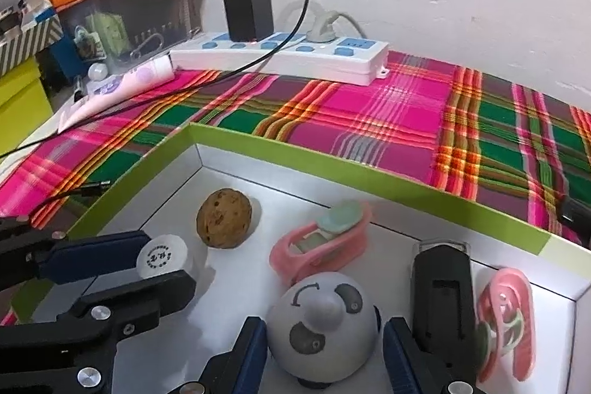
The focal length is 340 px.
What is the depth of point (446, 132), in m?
0.231
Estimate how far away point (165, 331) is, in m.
0.136
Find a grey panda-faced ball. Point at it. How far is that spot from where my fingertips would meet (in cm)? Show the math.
Where the fingertips would meet: pixel (325, 334), depth: about 12.9 cm
Grey panda-faced ball: pixel (323, 327), depth: about 11.5 cm
Forward = object depth - fingertip depth = 11.5 - 12.9 = -1.4 cm
Right of the fingertips: about -0.1 cm
Down from the fingertips: about -0.6 cm
Distance = sqrt(forward^2 + right^2 + down^2) = sqrt((-1.4)^2 + (-0.1)^2 + (-0.6)^2) = 1.5 cm
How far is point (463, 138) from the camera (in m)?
0.226
